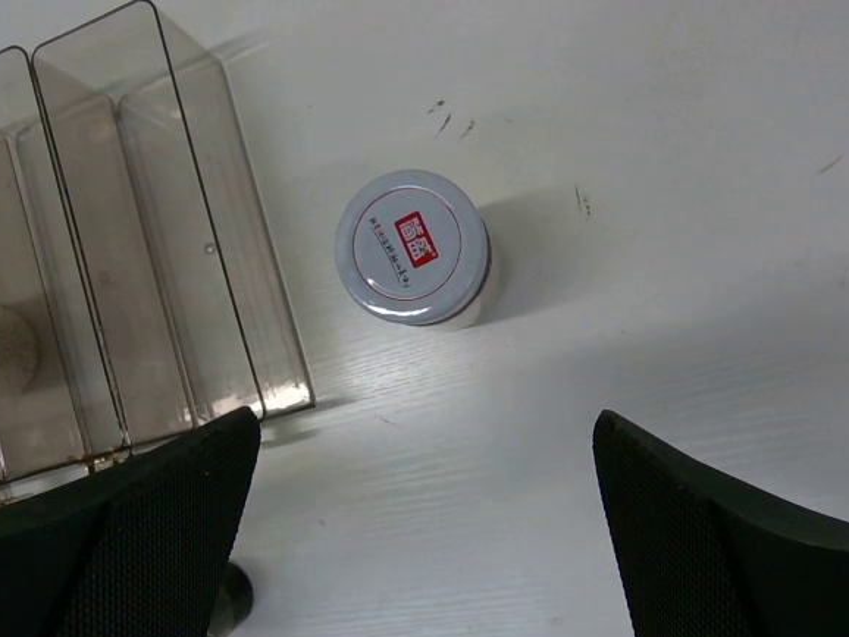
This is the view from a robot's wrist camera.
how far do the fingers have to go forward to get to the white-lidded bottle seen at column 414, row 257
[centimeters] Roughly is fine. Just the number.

9

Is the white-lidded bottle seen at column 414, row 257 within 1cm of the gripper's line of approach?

no

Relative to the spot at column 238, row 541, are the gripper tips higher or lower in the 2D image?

higher

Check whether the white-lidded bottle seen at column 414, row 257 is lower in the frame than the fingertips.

no

